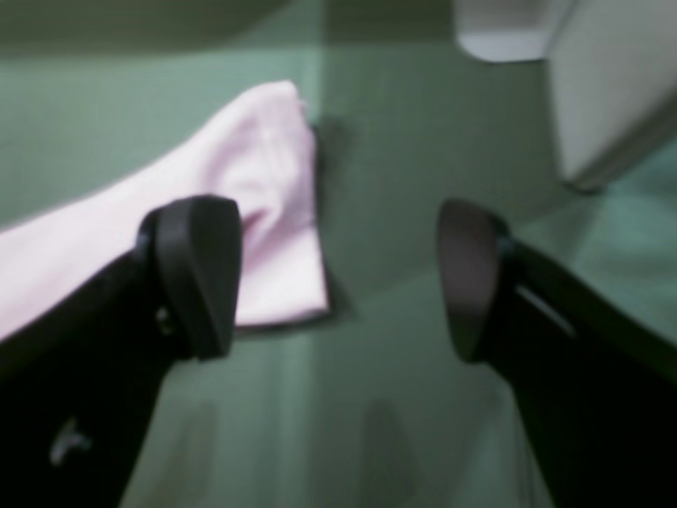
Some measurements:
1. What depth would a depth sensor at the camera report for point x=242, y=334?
Estimated at 243 mm.
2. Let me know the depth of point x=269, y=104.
256 mm, roughly.
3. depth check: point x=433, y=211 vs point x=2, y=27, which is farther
Point x=2, y=27 is deeper.
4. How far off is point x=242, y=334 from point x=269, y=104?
About 151 mm apart.
